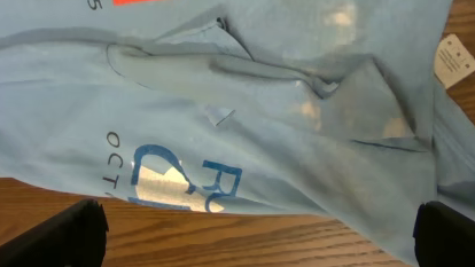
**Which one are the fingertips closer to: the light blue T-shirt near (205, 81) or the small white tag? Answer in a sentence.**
That's the light blue T-shirt.

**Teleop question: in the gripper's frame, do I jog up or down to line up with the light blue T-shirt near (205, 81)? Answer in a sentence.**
Shift down.

